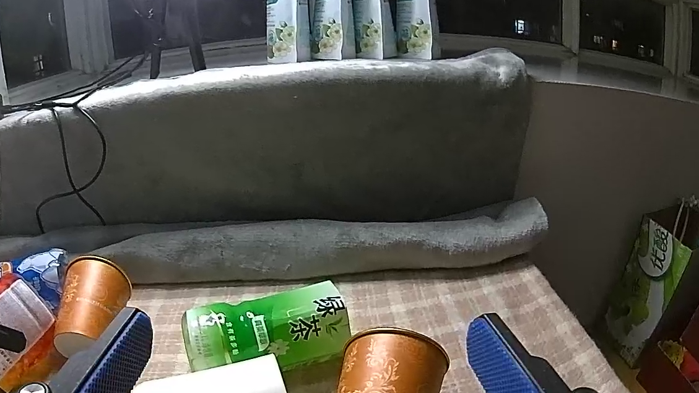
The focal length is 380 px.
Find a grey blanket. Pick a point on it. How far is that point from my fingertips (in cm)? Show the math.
Where the fingertips would meet: at (309, 311), depth ≈ 12.9 cm
Grey blanket: at (298, 248), depth ≈ 36.4 cm
Ahead = object depth - fingertip depth = 36.4 - 12.9 = 23.5 cm
Right of the fingertips ≈ -0.8 cm
Down from the fingertips ≈ 0.4 cm
Distance = √(ahead² + right² + down²) = √(23.5² + (-0.8)² + 0.4²) = 23.5 cm
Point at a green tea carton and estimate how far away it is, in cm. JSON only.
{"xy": [302, 327], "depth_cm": 25.3}
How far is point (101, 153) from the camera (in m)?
0.363
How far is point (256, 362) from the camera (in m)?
0.202
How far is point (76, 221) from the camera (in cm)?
39.9
